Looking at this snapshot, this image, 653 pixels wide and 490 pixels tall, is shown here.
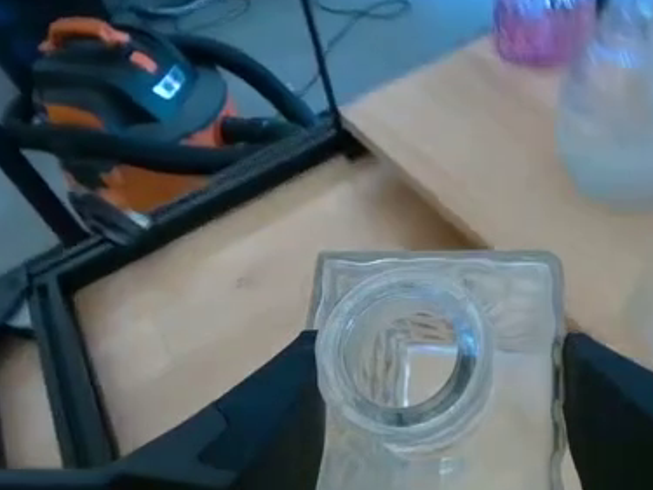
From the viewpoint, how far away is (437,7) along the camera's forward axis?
226.1cm

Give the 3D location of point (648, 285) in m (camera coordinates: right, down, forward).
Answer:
(0.150, 0.018, 0.246)

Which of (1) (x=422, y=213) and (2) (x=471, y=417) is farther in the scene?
(1) (x=422, y=213)

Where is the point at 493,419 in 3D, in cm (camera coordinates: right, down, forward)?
(3.1, 3.2, 9.9)

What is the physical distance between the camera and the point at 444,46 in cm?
205.7

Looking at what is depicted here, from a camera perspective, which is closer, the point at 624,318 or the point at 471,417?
the point at 471,417

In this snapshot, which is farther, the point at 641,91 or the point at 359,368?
the point at 641,91

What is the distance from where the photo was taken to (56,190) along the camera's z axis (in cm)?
147.7

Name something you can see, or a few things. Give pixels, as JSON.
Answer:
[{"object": "clear vase", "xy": [425, 374]}]

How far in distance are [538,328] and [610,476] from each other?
0.101 feet

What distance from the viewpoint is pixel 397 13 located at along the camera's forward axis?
2.301 m

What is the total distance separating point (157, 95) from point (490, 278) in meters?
1.310

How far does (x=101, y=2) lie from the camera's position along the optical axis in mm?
2531

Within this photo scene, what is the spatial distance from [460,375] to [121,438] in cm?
26.3

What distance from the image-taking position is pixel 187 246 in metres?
0.401

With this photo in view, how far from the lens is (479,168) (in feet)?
1.066

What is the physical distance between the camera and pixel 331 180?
0.413 metres

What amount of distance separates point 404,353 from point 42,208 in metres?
1.554
